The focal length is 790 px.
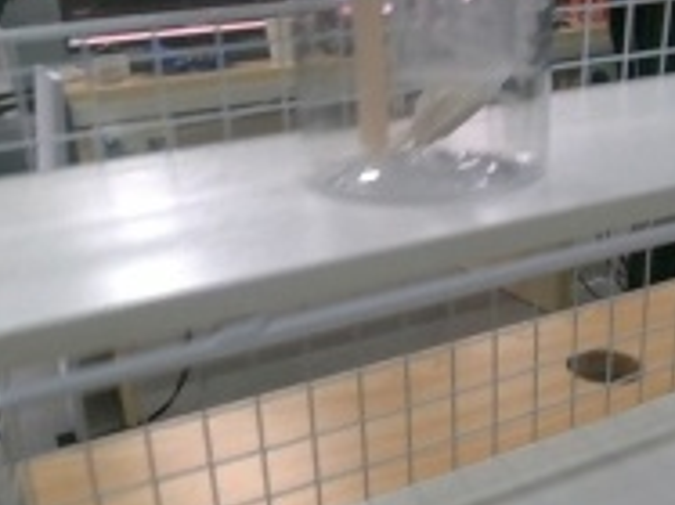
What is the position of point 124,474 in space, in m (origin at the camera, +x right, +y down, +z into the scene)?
(-0.121, 0.126, 0.436)

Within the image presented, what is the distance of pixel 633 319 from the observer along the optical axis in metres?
0.60

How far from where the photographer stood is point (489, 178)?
0.25m

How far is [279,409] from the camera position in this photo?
50.3 cm

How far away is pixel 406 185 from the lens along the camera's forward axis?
0.25 meters

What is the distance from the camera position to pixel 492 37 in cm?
24.7

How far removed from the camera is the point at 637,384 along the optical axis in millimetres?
513

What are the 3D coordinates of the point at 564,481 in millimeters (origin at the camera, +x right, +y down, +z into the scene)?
(117, 119, 410)

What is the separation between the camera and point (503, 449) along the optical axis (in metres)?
0.45

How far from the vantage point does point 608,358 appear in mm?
530

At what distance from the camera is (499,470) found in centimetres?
42.1

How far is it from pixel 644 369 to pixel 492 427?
0.446 ft

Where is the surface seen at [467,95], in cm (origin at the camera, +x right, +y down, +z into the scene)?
(4.0, -4.9, 24.6)
